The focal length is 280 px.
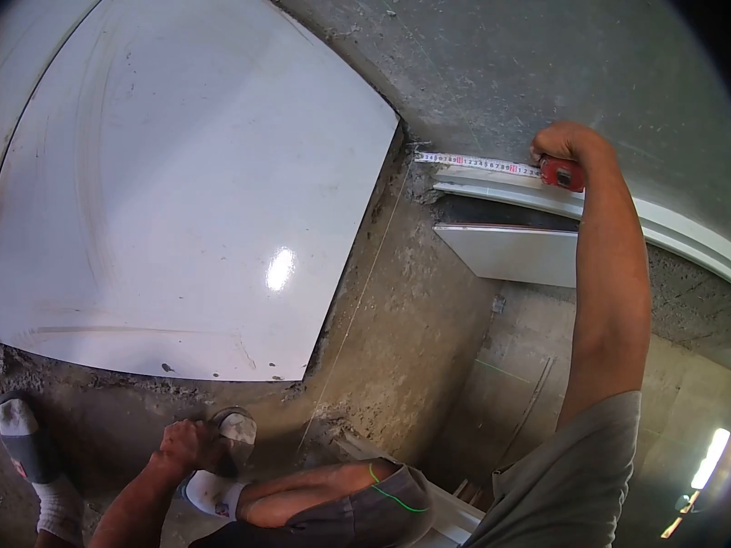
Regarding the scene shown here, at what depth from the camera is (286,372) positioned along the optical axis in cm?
41.5

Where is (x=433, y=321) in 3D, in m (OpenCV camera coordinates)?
(0.226, 0.154, 0.908)

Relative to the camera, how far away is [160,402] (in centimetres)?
30.0

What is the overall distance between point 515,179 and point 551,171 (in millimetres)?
154

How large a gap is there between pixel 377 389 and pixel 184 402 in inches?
21.24

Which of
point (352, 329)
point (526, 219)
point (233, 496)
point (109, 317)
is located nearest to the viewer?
point (109, 317)

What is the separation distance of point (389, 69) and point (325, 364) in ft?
1.781

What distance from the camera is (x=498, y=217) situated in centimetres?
70.5

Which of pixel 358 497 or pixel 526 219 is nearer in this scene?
pixel 358 497

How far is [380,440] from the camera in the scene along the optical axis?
0.900 metres

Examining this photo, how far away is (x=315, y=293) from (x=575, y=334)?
13.65 inches

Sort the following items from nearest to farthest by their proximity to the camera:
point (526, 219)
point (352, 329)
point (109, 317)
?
point (109, 317) → point (352, 329) → point (526, 219)

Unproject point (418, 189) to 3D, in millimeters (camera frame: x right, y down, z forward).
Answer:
(123, -192, 611)

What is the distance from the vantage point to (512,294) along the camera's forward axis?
4.976ft

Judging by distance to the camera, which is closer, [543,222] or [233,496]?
[233,496]

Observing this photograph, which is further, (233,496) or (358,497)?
(233,496)

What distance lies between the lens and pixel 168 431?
29.4 cm

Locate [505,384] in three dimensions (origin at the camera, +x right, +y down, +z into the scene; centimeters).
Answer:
(82.5, 63.0, 139.5)

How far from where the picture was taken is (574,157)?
0.795 ft

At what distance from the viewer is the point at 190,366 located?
28.9cm

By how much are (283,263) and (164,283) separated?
158 millimetres

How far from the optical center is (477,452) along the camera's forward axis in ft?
4.484

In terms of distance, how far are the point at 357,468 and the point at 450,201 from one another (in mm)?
700
